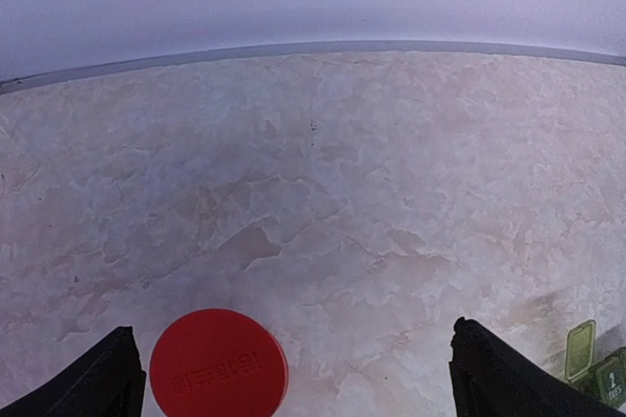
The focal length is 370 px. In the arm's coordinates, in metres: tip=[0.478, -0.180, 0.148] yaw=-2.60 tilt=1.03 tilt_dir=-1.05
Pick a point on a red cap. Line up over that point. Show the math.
Red cap: at (218, 365)
Going straight down, the gripper lands at: (292, 366)
Error right in the picture ~ -0.027 m
Error up in the picture ~ -0.004 m
Picture right, in the arm's axes = (cos(yaw), sin(yaw)) = (cos(-2.60), sin(-2.60)) = (-0.857, -0.516)
Picture up, in the arm's axes = (-sin(yaw), cos(yaw)) = (0.516, -0.857)
Move = error right * picture right + error up * picture up = -0.027 * (-0.857, -0.516) + (-0.004) * (0.516, -0.857) = (0.021, 0.017) m
Goal = tip + move = (0.478, -0.180) + (0.021, 0.017) = (0.499, -0.163) m
Length of the move = sqrt(0.021**2 + 0.017**2) = 0.027 m
Lined up already (within 0.02 m)? 0.027 >= 0.02, so no
